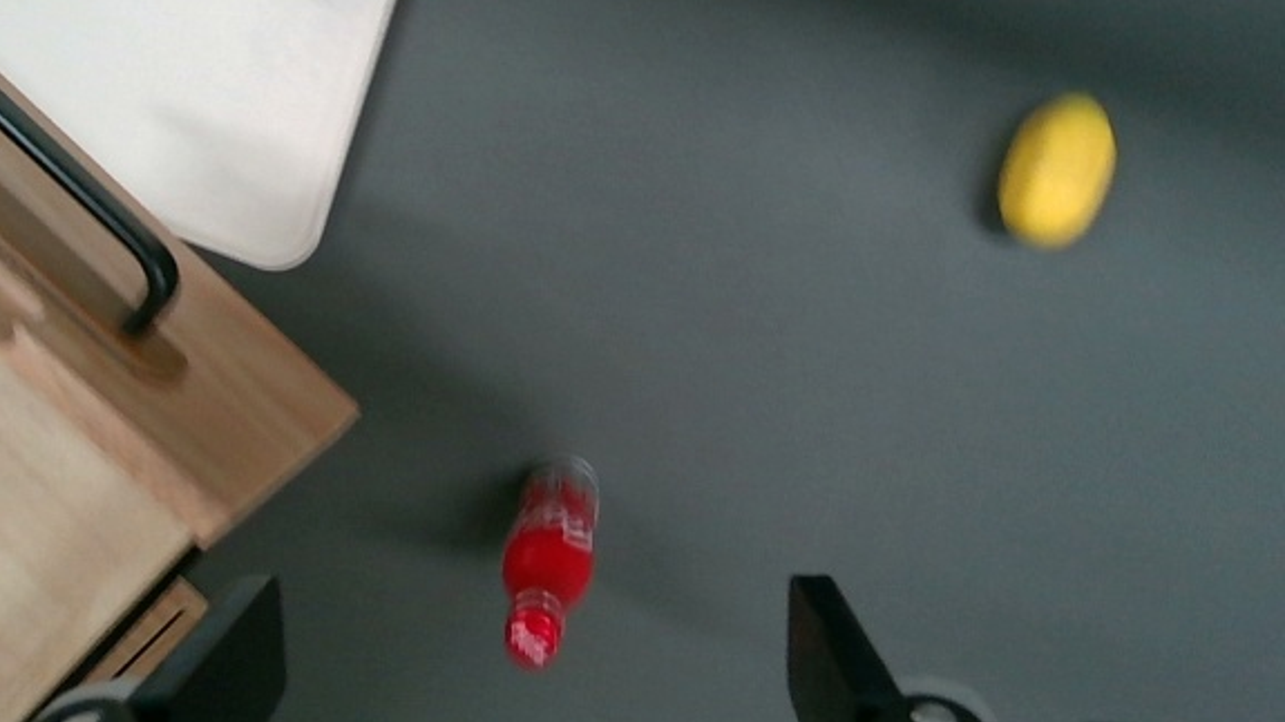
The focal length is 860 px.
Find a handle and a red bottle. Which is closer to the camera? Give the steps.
Handle: pixel (52, 162), depth ≈ 29.0 cm
Red bottle: pixel (546, 555), depth ≈ 47.0 cm
Depths: 29.0 < 47.0
Answer: handle
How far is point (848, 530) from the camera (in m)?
0.599
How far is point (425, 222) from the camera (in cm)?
57.4
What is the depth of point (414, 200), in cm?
57.2
